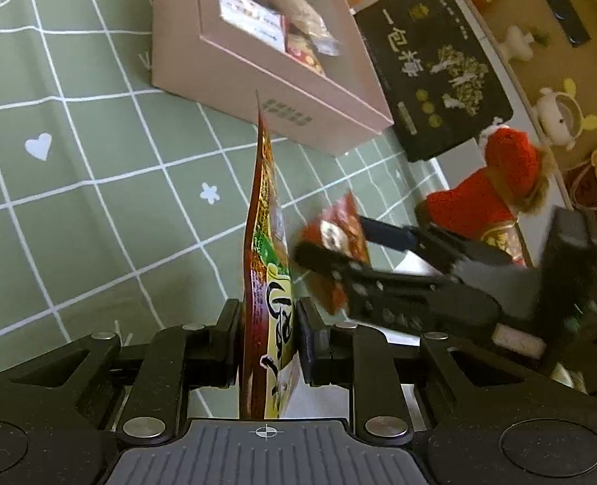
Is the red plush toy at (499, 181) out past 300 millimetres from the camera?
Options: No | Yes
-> Yes
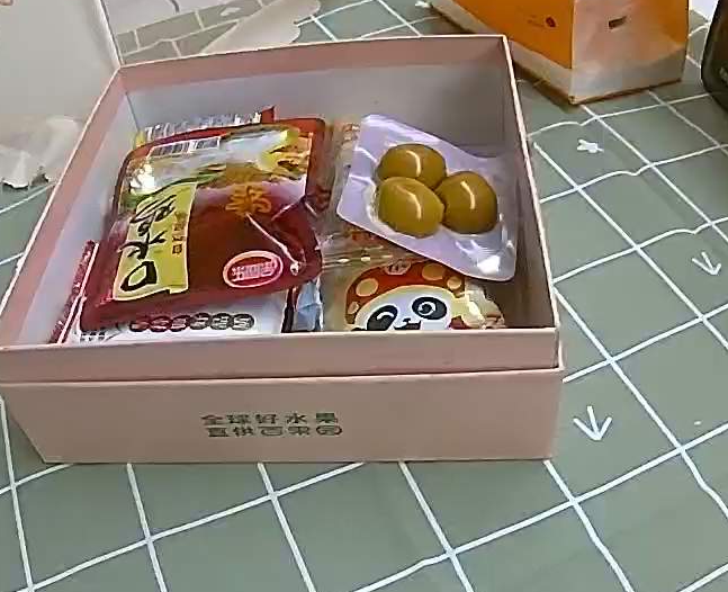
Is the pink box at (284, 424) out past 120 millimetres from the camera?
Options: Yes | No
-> Yes
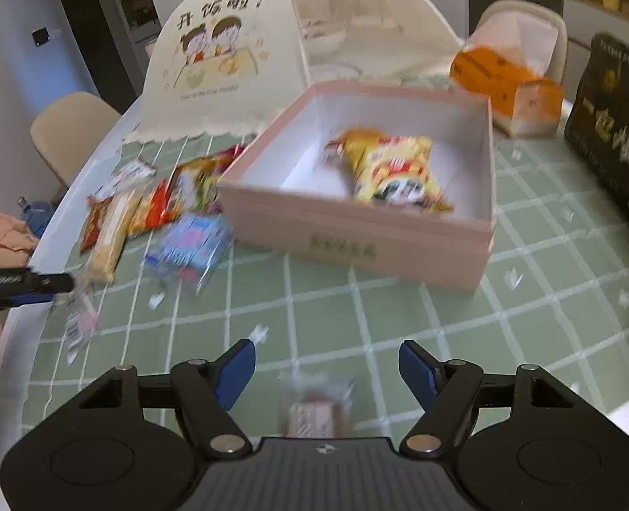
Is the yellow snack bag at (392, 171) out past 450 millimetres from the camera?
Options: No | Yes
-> No
